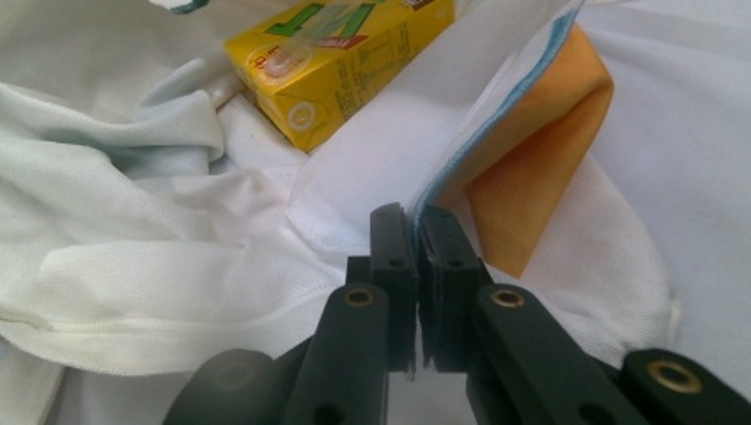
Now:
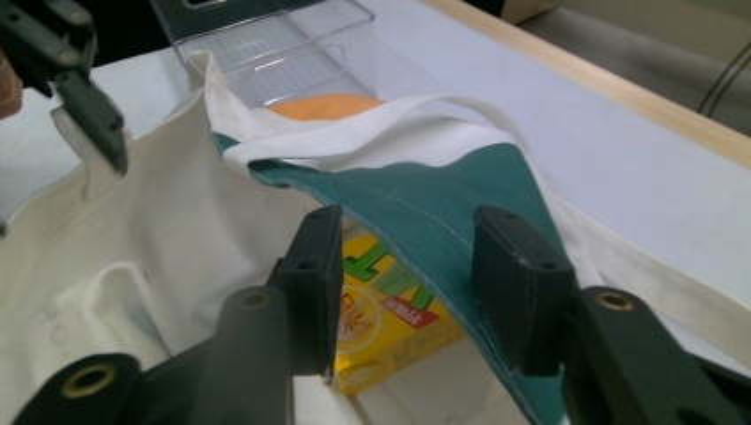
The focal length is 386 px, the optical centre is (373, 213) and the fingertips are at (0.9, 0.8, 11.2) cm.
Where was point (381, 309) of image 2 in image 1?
[311, 48]
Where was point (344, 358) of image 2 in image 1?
[279, 86]
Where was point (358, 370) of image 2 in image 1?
[298, 104]
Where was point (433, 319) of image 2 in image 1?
[362, 39]
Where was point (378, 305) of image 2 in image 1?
[307, 47]
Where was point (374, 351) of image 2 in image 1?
[307, 81]
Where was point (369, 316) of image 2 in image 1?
[298, 55]
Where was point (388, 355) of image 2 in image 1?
[327, 94]
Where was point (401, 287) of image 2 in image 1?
[328, 30]
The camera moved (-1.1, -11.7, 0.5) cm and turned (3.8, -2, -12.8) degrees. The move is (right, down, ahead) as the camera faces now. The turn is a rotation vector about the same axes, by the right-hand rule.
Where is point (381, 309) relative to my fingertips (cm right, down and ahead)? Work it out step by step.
In image 1: (311, 48)
Lens distortion: small
With the camera's turn undone = (311, 48) rotated by (-3.8, 2, 12.8) degrees = (360, 70)
Parallax in y = 70 - 309 = -239 px
Pixels from centre = 70 - 213 = -143 px
Depth = (focal length * move down - pixels from centre * move ahead) / parallax = (386 * (-11.7) - (-143) * 0.5) / (-239) = (-4516.2 - (-71.5)) / (-239) = -4444.7 / (-239) = 18.6 cm
Right of the camera = (x - centre x) * depth / focal length = (381 - 373) * 18.6 / 386 = 0.4 cm
Down from the camera = (y - centre y) * depth / focal length = (309 - 213) * 18.6 / 386 = 4.6 cm
From the fingertips = (right, down, depth) - fingertips = (0.4, 4.6, 18.6) - (0.9, 0.8, 11.2) = (-0.5, 3.8, 7.4) cm
Would the fingertips close on that exact spot? no
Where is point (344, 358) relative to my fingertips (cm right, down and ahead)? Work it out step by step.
In image 1: (279, 86)
Lens distortion: small
With the camera's turn undone = (279, 86) rotated by (-3.8, 2, 12.8) degrees = (322, 99)
Parallax in y = 99 - 358 = -259 px
Pixels from centre = 99 - 213 = -114 px
Depth = (focal length * move down - pixels from centre * move ahead) / parallax = (386 * (-11.7) - (-114) * 0.5) / (-259) = (-4516.2 - (-57)) / (-259) = -4459.2 / (-259) = 17.2 cm
Right of the camera = (x - centre x) * depth / focal length = (344 - 373) * 17.2 / 386 = -1.3 cm
Down from the camera = (y - centre y) * depth / focal length = (358 - 213) * 17.2 / 386 = 6.5 cm
From the fingertips = (right, down, depth) - fingertips = (-1.3, 6.5, 17.2) - (0.9, 0.8, 11.2) = (-2.2, 5.7, 6.0) cm
Would the fingertips close on that exact spot? no
